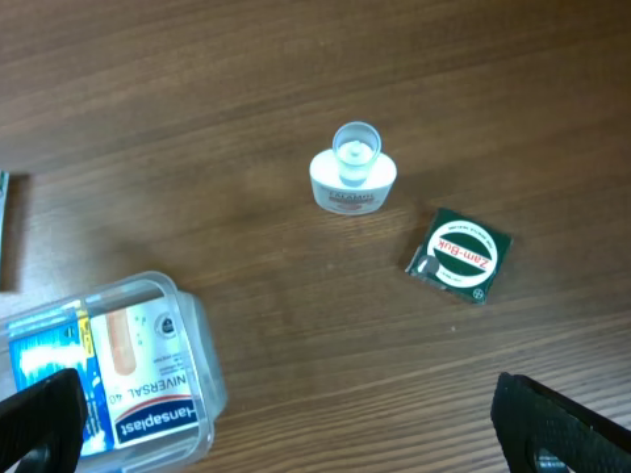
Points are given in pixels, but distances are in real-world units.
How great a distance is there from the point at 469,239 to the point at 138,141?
0.330 m

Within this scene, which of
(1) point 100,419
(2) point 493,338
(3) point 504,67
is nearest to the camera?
(1) point 100,419

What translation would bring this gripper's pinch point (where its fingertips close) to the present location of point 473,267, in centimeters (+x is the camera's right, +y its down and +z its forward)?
(13.5, -0.9, 26.3)

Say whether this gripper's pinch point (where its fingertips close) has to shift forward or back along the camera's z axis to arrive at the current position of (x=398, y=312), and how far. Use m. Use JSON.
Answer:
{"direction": "forward", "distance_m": 0.289}

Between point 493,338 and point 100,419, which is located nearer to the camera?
point 100,419

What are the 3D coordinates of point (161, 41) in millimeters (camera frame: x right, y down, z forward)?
(-164, -207, 442)

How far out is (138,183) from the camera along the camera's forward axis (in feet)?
1.364

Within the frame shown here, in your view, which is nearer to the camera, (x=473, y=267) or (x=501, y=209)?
(x=473, y=267)

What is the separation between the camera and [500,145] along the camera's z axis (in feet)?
1.336

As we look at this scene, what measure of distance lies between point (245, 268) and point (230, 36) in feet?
0.802

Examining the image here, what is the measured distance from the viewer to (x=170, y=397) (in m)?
0.334

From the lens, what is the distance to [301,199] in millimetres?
406

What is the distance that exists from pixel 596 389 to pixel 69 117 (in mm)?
559

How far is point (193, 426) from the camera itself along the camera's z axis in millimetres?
345

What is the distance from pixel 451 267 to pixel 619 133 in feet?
0.702

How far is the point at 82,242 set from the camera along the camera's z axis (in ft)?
1.338

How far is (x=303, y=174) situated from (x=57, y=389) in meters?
0.344

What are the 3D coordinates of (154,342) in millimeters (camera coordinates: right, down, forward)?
(-132, 87, 344)

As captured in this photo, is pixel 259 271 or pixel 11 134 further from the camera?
pixel 11 134

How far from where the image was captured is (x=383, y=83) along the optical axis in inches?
16.69

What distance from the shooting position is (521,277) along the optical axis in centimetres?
38.4

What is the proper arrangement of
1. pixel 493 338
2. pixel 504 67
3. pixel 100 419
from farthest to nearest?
1. pixel 504 67
2. pixel 493 338
3. pixel 100 419

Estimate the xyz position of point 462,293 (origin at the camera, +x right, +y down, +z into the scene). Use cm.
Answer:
(12.2, 4.8, 36.0)

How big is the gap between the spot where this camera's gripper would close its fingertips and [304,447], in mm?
309

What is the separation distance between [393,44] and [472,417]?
1.175 feet

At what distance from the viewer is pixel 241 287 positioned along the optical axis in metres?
0.393

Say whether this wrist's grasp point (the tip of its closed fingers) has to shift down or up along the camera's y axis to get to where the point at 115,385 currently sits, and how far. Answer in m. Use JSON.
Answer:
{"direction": "down", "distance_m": 0.086}
